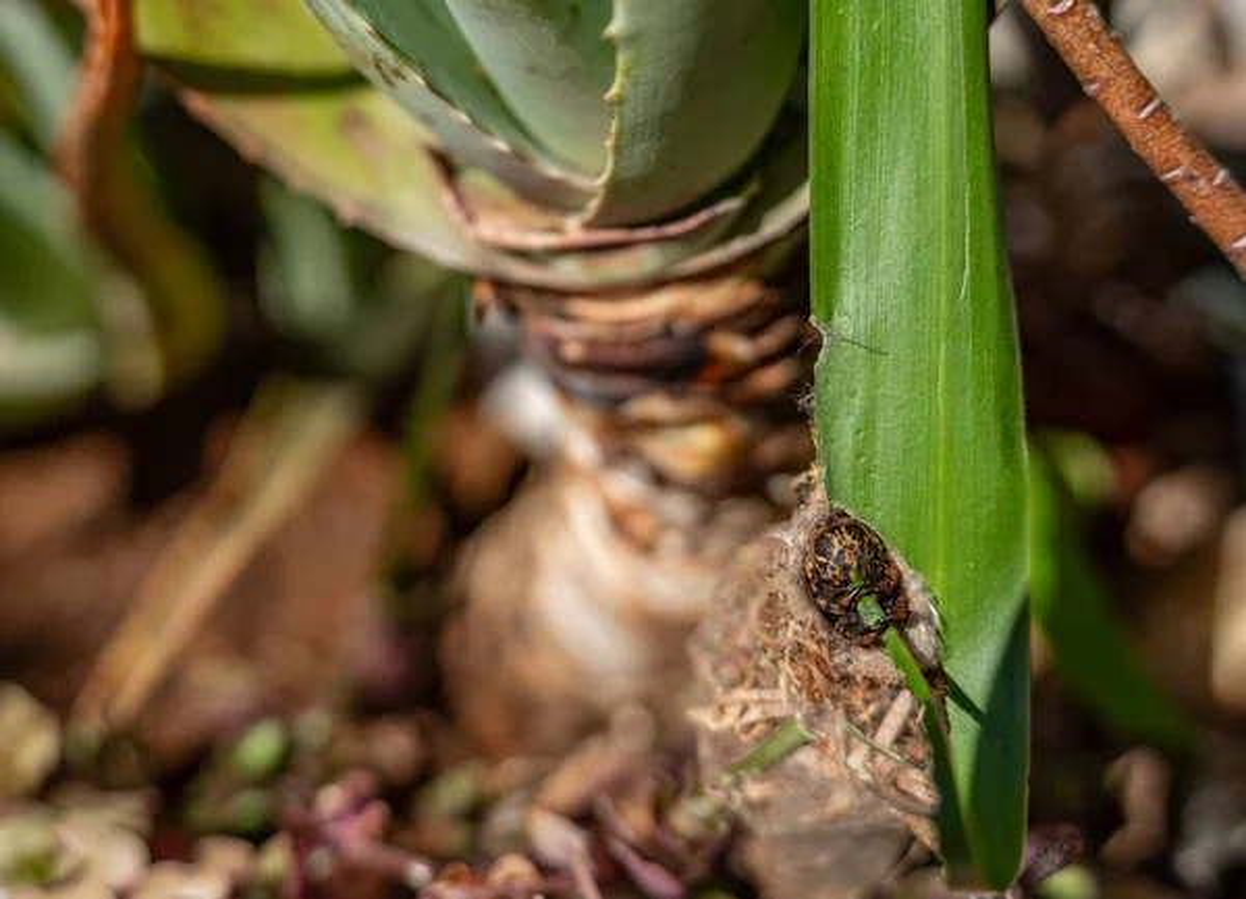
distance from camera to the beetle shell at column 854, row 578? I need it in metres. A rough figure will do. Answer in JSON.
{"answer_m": 0.24}

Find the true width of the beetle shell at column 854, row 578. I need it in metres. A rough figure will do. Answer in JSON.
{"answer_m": 0.01}

